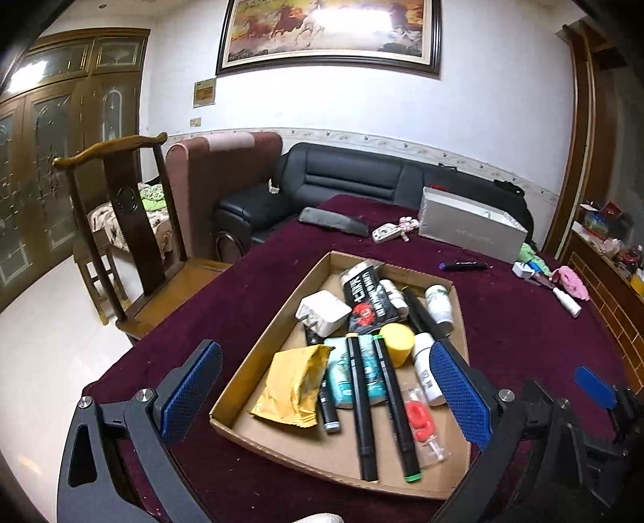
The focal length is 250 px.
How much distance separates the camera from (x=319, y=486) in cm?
14.0

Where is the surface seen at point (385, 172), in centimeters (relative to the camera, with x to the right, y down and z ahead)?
(39.4, -64.0, 145.0)

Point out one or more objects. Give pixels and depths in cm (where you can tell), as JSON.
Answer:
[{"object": "yellow packet", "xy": [292, 384], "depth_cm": 18.0}, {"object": "shallow cardboard tray", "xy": [282, 306]}, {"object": "wooden chair", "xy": [121, 225], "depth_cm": 54.0}, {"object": "purple-capped black marker", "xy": [463, 264], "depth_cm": 45.5}, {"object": "yellow cylinder", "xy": [397, 342], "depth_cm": 23.9}, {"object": "white charger", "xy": [322, 312], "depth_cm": 26.0}]

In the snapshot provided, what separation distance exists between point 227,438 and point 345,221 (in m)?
0.495

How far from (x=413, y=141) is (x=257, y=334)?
1.727m

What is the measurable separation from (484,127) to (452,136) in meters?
0.268

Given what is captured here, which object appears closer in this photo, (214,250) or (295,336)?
(295,336)

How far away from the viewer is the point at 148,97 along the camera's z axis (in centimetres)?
183.3

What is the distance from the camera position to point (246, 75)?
1.535 m

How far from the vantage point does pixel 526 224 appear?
1.242 m

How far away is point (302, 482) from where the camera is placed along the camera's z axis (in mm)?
142

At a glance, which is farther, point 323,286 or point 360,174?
point 360,174

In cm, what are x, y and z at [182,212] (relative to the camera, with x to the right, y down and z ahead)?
(-76.2, -32.8, 116.1)

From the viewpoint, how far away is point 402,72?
1.244 m

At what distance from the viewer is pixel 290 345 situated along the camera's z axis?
0.267 meters

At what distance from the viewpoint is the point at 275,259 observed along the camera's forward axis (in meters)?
0.407

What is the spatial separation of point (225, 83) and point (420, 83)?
64.53 inches

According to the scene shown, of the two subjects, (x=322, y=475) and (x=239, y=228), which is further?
(x=239, y=228)
